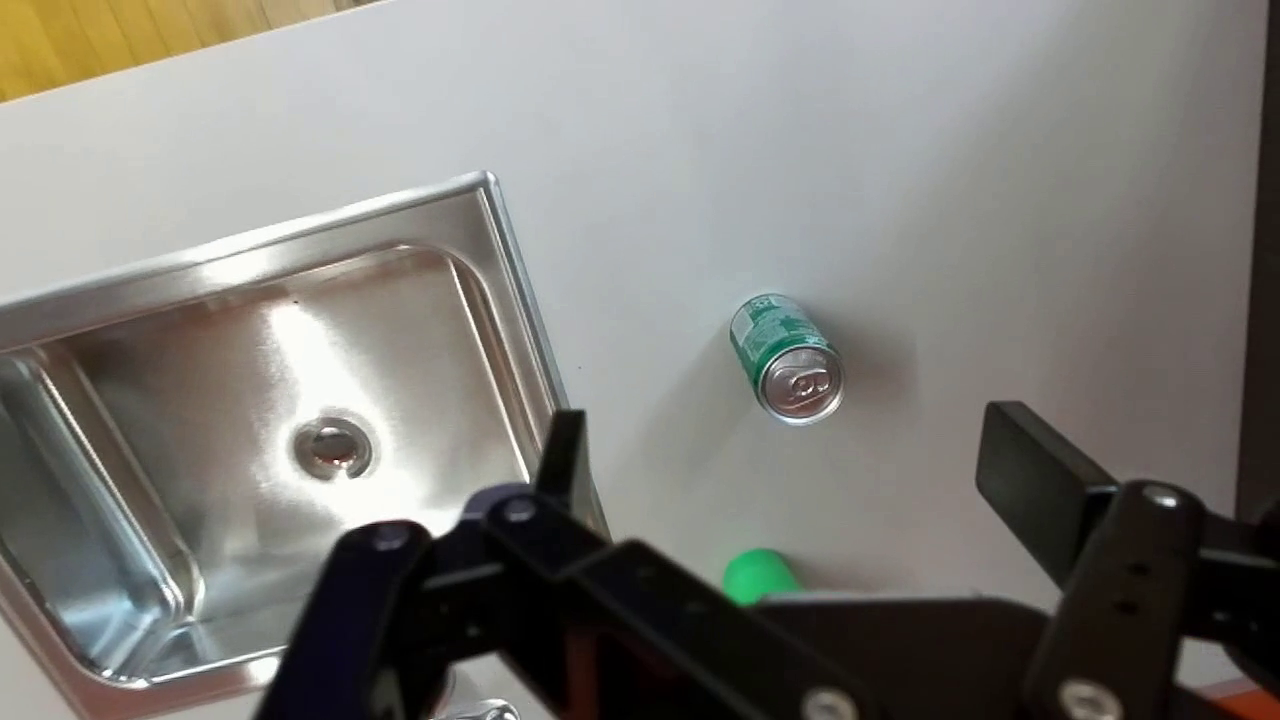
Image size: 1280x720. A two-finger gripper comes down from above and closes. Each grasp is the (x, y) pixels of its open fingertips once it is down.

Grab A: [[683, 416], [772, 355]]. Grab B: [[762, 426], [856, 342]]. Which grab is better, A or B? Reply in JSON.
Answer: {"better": "B", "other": "finger_hits_object"}

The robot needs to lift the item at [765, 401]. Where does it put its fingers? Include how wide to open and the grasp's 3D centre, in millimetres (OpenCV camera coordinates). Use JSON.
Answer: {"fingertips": [[739, 396], [841, 334]], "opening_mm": 77, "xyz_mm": [93, 9, 472]}

